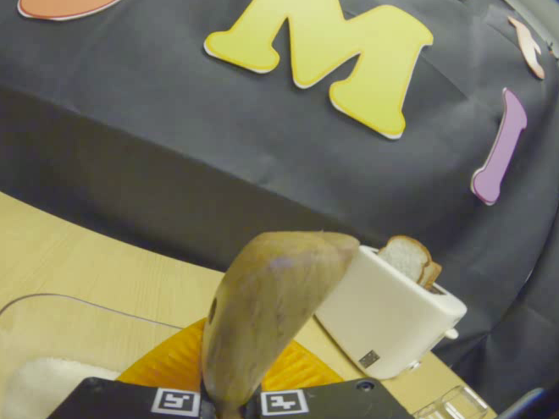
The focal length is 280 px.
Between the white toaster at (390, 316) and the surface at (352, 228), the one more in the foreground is the white toaster at (390, 316).
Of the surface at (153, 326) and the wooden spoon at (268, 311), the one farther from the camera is the surface at (153, 326).
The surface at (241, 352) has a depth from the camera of 7.2 cm.
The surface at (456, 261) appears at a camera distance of 59.0 cm.
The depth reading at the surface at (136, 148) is 37.0 cm.
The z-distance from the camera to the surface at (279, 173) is 42.8 cm.
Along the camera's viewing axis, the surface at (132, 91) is 34.4 cm out.
